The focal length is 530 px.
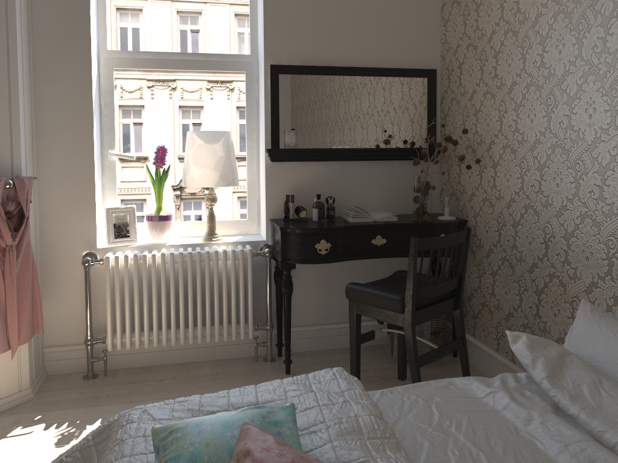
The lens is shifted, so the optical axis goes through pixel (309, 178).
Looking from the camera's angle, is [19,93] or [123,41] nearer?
[19,93]

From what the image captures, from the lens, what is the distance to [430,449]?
4.38ft

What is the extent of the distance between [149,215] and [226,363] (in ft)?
3.20

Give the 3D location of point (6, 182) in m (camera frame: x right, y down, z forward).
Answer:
(-1.41, 0.02, 2.49)

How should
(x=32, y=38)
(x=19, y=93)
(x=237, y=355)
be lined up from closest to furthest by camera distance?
1. (x=19, y=93)
2. (x=32, y=38)
3. (x=237, y=355)

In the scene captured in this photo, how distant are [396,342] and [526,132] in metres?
1.37

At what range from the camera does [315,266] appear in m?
3.26

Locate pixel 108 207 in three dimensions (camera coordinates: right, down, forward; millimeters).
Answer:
(-1135, 169, 3021)

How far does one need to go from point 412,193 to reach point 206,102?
1381mm

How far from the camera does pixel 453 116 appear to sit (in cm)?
322

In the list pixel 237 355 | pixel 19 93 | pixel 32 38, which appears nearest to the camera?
pixel 19 93

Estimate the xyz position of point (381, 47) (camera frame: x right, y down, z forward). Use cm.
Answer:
(44, -80, 328)

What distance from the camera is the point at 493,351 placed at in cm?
282

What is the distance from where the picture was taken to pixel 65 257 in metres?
2.94

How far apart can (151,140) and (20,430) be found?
5.40ft

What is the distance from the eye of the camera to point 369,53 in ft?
10.7

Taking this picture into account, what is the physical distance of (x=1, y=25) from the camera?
98.7 inches

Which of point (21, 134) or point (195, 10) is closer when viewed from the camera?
point (21, 134)

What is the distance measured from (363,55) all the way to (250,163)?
3.19 feet

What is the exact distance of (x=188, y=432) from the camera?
115 cm

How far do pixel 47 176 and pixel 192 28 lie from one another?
1.23m

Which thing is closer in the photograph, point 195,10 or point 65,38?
point 65,38

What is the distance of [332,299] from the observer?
3.29 metres
